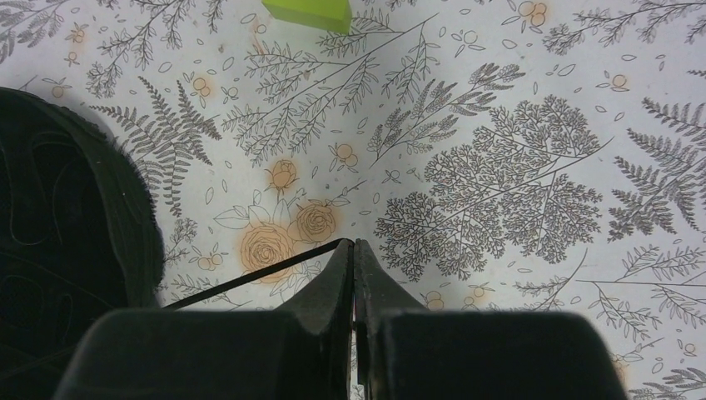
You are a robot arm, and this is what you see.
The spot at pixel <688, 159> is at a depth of 220 millimeters.
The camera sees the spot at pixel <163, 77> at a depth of 246 millimeters.
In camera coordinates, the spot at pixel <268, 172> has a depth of 247 millimeters.
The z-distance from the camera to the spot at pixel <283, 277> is 255 millimeters.
